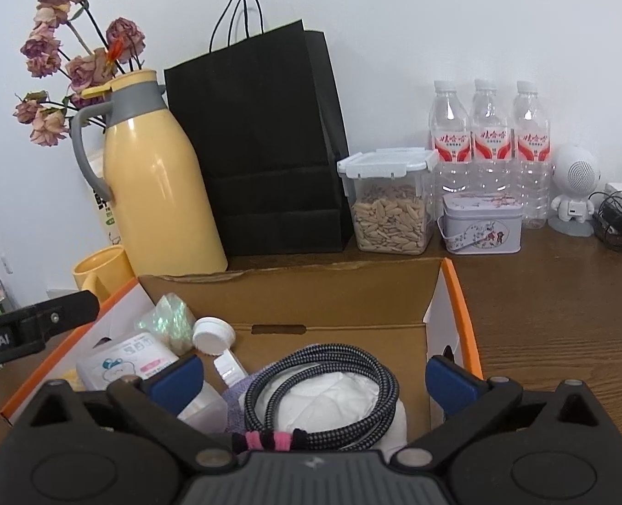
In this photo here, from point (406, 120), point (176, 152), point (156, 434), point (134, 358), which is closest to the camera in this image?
point (156, 434)

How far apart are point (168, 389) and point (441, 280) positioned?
0.223m

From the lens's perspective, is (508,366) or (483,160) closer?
(508,366)

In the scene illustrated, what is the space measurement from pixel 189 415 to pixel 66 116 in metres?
0.570

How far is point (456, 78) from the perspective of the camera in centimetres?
43.4

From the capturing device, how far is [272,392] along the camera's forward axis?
0.189 metres

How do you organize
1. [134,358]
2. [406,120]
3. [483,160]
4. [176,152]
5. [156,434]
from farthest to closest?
[406,120], [483,160], [176,152], [134,358], [156,434]

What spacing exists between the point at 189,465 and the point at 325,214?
0.431 m

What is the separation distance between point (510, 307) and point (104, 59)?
24.32 inches

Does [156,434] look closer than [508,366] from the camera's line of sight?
Yes

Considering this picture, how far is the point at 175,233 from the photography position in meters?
0.416

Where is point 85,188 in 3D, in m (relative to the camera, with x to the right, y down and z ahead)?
(-0.595, -0.180, 0.753)

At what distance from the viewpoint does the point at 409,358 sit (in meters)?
0.266

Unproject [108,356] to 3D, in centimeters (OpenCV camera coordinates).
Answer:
(-12.3, 6.1, 17.4)

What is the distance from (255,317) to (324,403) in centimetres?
17.5

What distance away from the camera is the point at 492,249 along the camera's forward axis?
0.398m

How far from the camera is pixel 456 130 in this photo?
43.6 centimetres

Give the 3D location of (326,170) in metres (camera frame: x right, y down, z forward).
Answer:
(0.021, -0.109, 0.443)

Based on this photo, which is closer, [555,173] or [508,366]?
[508,366]

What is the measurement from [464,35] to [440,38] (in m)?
0.038

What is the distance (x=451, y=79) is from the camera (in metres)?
0.437

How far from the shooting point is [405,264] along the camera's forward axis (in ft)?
0.911

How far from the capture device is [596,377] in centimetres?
18.9
